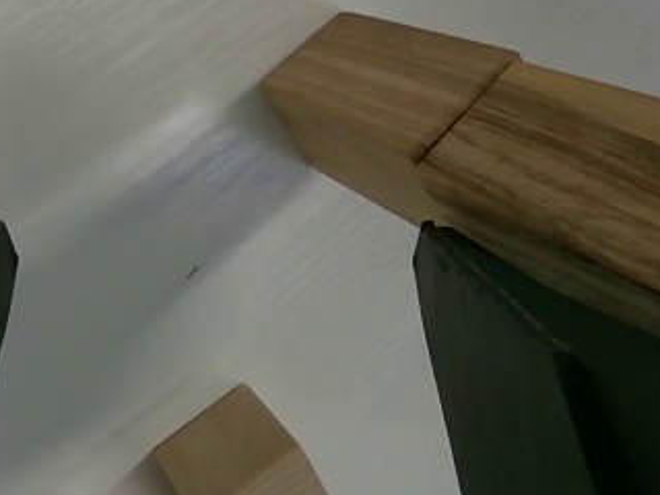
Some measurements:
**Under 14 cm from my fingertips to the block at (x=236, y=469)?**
Yes.

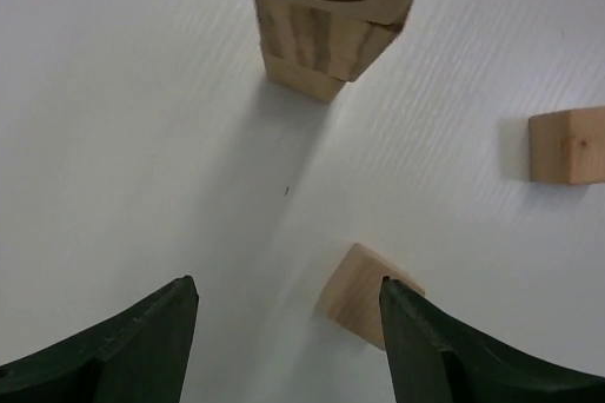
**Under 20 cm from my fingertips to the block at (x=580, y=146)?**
Yes.

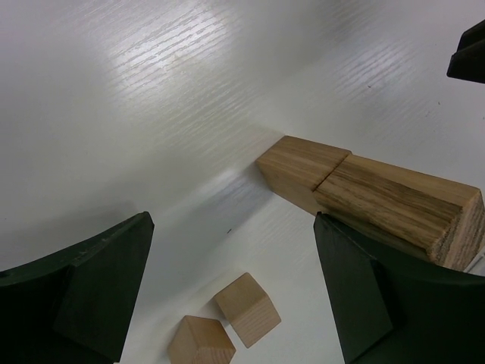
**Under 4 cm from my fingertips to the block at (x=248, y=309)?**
No.

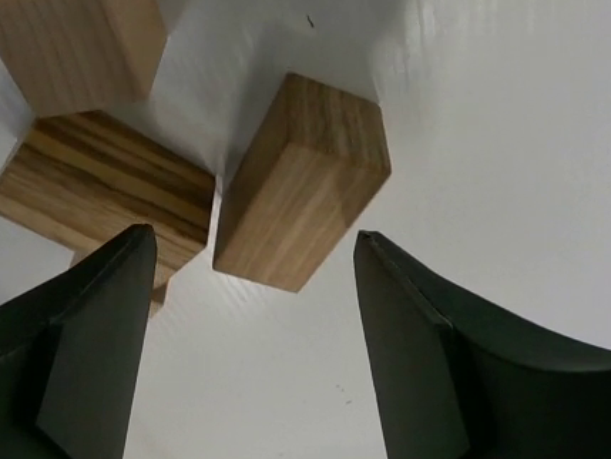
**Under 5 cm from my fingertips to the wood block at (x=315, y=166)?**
Yes.

